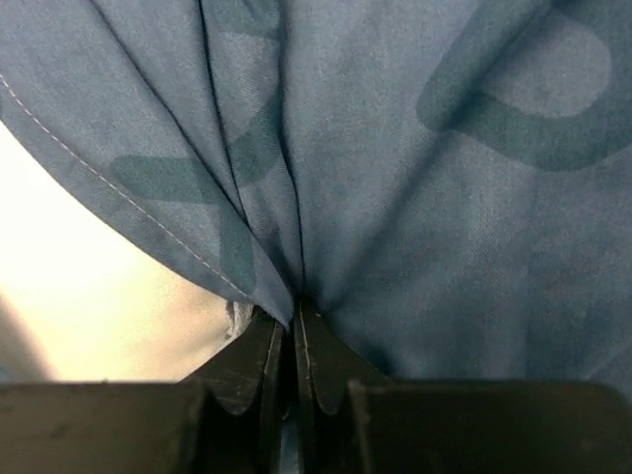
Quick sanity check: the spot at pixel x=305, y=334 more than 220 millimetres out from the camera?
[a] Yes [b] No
[b] No
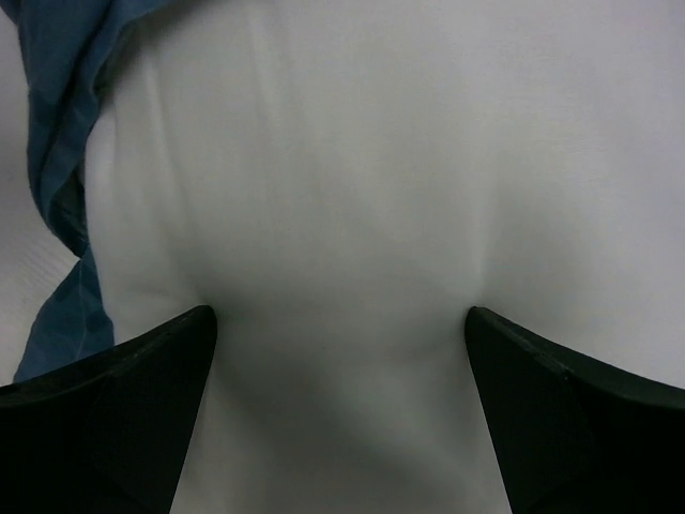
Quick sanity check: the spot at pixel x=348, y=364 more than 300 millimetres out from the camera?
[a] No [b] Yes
[a] No
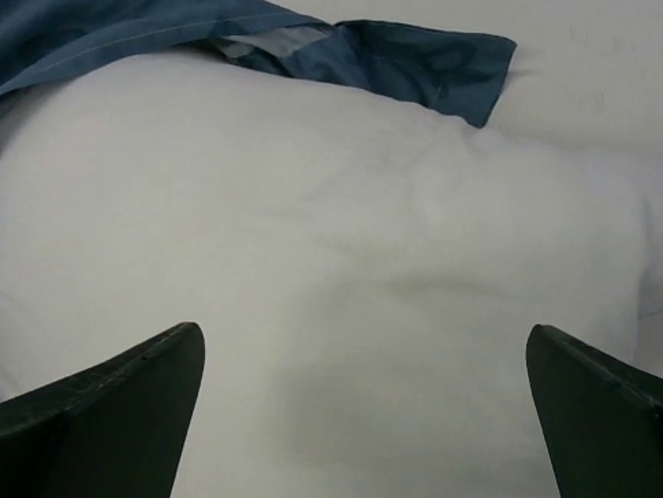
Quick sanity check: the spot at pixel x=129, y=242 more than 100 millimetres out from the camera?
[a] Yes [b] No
[a] Yes
